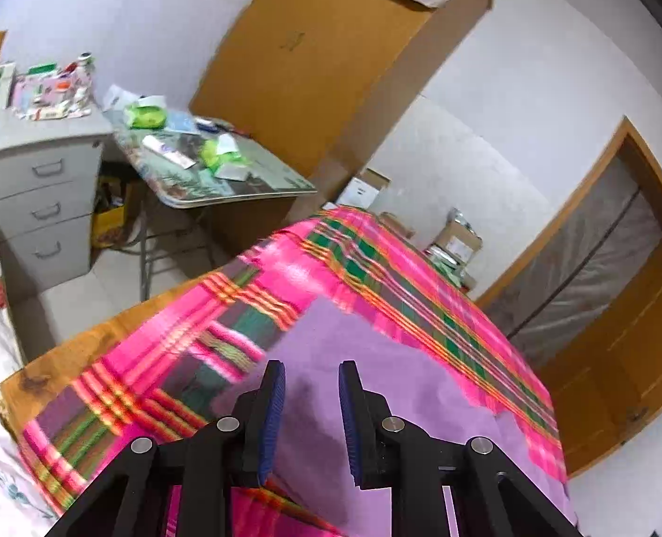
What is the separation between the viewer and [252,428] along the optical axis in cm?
7.0

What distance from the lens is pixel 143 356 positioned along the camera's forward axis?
15.5 centimetres

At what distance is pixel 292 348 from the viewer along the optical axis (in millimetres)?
205

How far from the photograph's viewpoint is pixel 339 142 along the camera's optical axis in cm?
105.9

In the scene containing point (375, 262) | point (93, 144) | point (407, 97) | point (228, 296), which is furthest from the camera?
point (407, 97)

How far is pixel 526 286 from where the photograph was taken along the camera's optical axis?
1.55m

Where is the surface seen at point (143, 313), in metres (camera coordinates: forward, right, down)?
(0.181, -0.139, 0.031)

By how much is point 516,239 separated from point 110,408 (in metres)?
1.63

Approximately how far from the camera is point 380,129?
129.5 cm

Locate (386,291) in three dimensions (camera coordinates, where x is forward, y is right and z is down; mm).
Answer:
(415, 80, 34)

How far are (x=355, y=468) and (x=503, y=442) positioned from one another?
0.28 m

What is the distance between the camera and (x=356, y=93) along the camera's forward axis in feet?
2.98

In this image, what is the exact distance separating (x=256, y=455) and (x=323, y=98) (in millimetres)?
1131

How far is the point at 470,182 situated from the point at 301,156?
87.3 cm

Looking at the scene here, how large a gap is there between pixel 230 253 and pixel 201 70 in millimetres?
975

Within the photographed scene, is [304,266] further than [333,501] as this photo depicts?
Yes

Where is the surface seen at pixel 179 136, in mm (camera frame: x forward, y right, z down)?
(736, -455, -416)

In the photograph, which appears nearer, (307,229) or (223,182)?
(307,229)

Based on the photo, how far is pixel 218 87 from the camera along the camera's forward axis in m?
1.11

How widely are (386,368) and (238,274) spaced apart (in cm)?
16.3

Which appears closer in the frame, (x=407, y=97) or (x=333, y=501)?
(x=333, y=501)

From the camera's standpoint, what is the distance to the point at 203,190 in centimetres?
59.0

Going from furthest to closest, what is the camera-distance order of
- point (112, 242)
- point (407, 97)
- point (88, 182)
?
point (407, 97)
point (112, 242)
point (88, 182)
